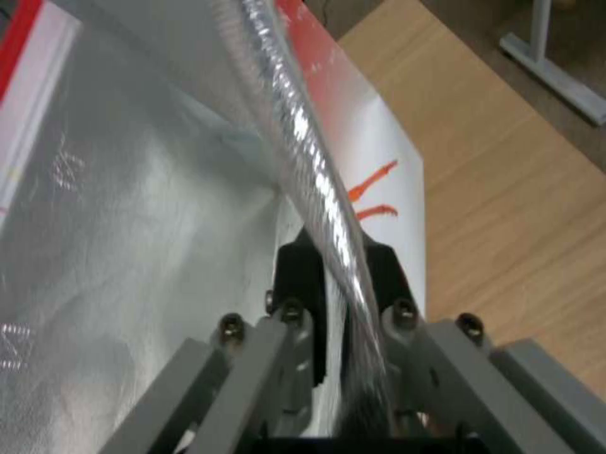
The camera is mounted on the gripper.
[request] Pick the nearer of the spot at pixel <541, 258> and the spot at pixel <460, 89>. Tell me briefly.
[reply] The spot at pixel <541, 258> is closest.
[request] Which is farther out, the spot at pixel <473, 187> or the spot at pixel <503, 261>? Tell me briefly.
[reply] Farther: the spot at pixel <473, 187>
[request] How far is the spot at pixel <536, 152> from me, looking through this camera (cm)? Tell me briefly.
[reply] 32.0 centimetres or so.
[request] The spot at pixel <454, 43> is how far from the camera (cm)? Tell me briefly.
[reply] Depth: 44.3 centimetres.
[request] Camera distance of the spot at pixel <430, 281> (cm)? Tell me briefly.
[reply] It's 32.3 centimetres away.
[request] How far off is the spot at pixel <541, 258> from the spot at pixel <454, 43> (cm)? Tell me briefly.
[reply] Straight line: 27.7 centimetres.
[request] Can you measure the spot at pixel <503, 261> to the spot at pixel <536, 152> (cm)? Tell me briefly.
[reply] approx 10.2 centimetres
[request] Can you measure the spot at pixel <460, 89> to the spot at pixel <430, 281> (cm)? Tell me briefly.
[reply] approx 21.2 centimetres
